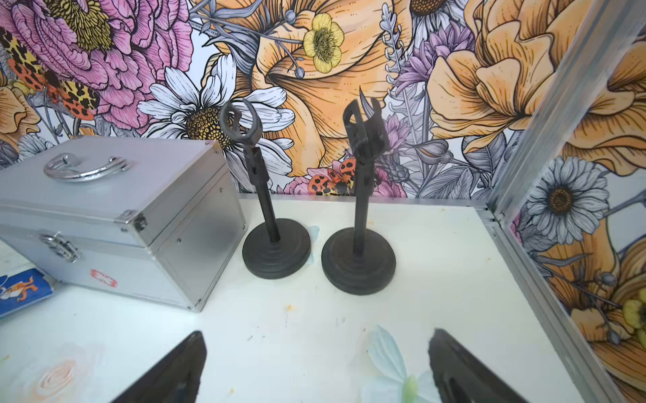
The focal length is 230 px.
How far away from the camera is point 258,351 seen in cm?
27.2

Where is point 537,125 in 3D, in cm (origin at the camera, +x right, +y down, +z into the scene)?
(35.4, -12.8, 36.2)

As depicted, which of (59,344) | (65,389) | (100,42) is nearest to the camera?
(65,389)

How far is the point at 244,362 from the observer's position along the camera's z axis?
0.870 ft

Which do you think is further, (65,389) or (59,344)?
(59,344)

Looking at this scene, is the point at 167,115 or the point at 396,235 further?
the point at 167,115

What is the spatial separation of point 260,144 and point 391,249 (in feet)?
0.99

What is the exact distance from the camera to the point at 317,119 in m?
0.40

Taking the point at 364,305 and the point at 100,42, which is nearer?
the point at 364,305

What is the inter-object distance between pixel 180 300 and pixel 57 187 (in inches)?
7.16

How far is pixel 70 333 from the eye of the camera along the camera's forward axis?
0.984ft

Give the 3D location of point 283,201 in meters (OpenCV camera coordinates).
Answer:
(-0.071, -0.018, 0.470)

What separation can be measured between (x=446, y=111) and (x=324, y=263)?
306 millimetres

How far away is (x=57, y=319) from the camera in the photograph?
1.031 ft

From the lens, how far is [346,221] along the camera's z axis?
420 mm

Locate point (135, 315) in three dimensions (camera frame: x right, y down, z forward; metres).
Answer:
(-0.252, 0.135, 0.312)

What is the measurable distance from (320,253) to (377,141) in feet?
0.68

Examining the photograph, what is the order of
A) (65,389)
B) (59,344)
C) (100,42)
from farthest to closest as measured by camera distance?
(100,42) > (59,344) > (65,389)

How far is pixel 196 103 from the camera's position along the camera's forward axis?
0.41 m

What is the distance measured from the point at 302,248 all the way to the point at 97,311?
0.989 feet

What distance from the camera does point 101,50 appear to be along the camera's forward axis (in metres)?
0.37

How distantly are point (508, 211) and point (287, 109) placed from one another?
0.46m

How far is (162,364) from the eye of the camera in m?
0.07
